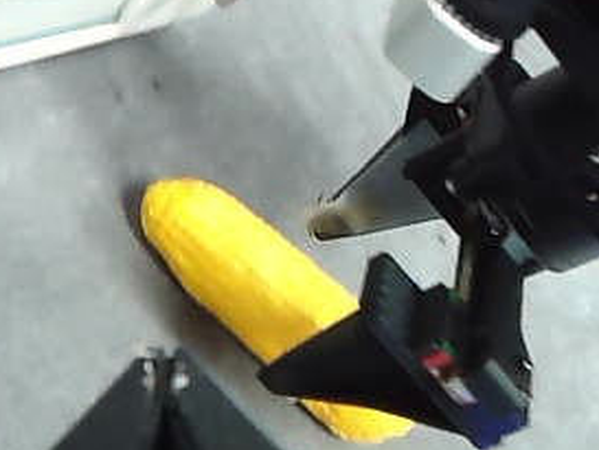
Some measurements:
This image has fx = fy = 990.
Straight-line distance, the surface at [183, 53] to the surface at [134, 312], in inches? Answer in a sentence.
From the surface at [183, 53] to the surface at [134, 312] it is 5.9 inches.
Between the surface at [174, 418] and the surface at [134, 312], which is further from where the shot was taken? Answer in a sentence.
Depth comparison of the surface at [134, 312] and the surface at [174, 418]: the farther is the surface at [134, 312].
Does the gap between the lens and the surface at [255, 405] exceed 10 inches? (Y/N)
Y
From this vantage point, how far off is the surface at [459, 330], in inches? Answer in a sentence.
The depth of the surface at [459, 330] is 12.0 inches.
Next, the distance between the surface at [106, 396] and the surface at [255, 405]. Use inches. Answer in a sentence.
The surface at [106, 396] and the surface at [255, 405] sit about 10.9 inches from each other.
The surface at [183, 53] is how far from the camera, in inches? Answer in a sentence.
The surface at [183, 53] is at a depth of 18.5 inches.
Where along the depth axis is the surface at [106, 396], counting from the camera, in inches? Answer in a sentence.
The estimated depth of the surface at [106, 396] from the camera is 4.4 inches.
